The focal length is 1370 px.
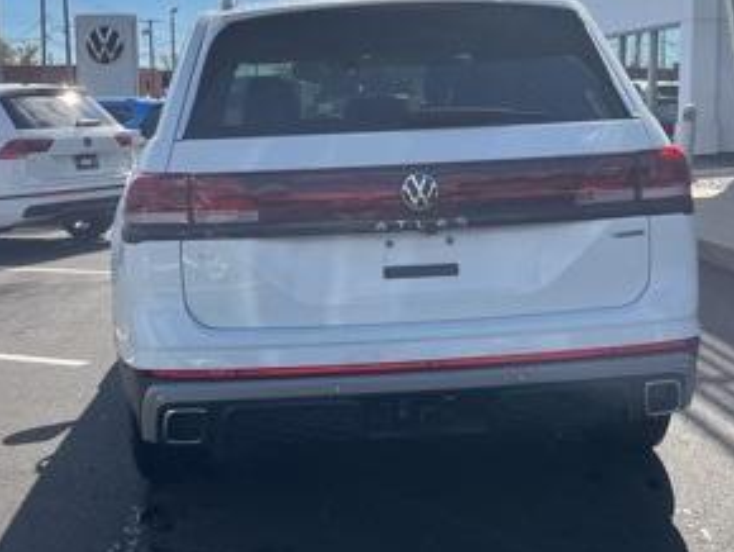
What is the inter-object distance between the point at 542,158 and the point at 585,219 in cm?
23

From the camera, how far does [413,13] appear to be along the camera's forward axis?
16.2 ft

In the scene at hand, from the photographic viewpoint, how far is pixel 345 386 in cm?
421

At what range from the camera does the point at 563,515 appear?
5.00 m

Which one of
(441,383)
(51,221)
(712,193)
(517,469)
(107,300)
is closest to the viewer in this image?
(441,383)

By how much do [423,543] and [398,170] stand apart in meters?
1.35

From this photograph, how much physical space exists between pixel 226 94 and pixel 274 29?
36 cm

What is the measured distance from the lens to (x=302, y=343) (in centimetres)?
424

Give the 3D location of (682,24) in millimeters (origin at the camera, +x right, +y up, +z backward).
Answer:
(5704, 4558, -24840)

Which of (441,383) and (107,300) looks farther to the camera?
(107,300)

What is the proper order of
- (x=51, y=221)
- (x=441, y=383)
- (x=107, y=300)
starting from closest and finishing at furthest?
1. (x=441, y=383)
2. (x=107, y=300)
3. (x=51, y=221)

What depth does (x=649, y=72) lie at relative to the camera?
27.9 metres

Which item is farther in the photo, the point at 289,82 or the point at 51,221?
the point at 51,221

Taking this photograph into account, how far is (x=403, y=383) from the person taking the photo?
166 inches

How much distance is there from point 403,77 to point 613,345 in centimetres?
127

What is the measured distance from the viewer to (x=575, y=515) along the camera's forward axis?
501cm

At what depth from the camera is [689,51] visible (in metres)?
24.4

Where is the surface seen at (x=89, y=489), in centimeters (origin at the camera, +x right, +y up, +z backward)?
(-110, -85, -549)

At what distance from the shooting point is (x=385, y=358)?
423 centimetres

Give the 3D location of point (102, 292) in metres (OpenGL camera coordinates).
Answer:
(-2.09, -0.13, -10.87)

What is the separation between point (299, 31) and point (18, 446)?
246cm

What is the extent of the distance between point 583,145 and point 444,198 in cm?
50

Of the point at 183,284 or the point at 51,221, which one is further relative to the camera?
the point at 51,221
